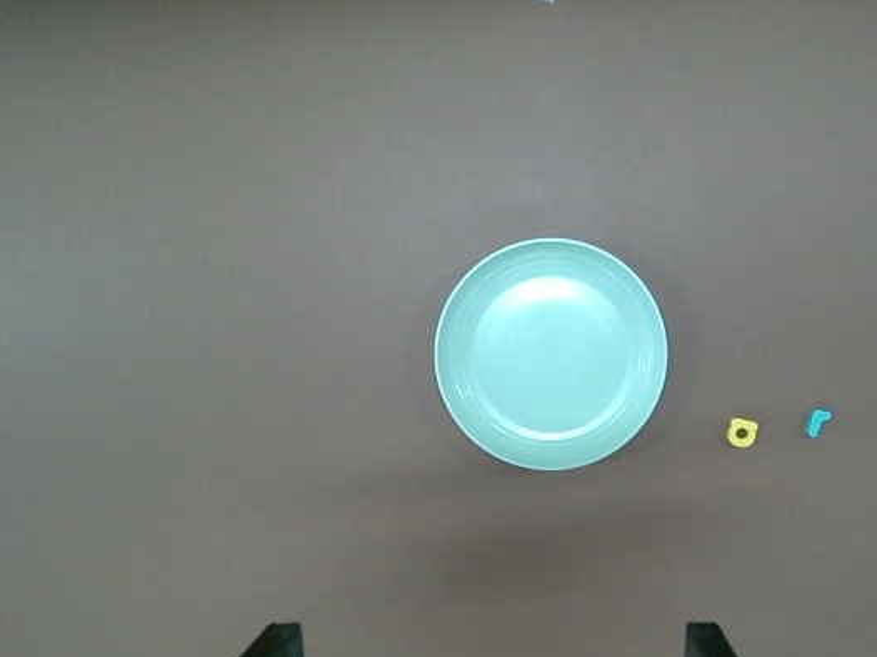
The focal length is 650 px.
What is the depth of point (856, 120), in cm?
54.8
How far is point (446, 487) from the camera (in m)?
0.586
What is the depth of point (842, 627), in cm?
60.3
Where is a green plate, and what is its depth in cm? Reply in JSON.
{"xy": [552, 347], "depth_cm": 56.4}
